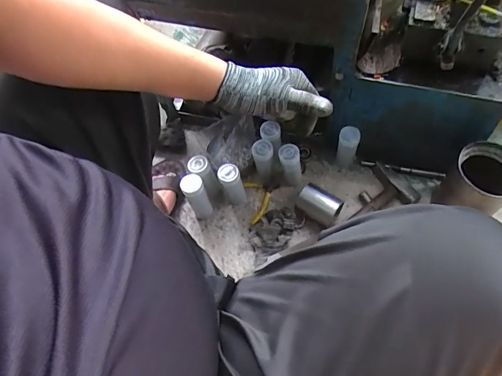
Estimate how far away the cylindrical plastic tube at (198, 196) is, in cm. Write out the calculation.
Edge pixels: (187, 174), (205, 218)
True size ≈ 10.3 cm
Size in the image = √((205 − 187)² + (218 − 174)²) = 48 px
Focal length ≈ 390 px
Depth = focal length × true size / size in the image = 390 × 10.3 / 48 = 83.7 cm
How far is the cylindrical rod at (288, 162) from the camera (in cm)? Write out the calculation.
Edge pixels: (288, 143), (292, 186)
True size ≈ 9.7 cm
Size in the image = √((292 − 288)² + (186 − 143)²) = 43 px
Depth = focal length × true size / size in the image = 390 × 9.7 / 43 = 88.0 cm
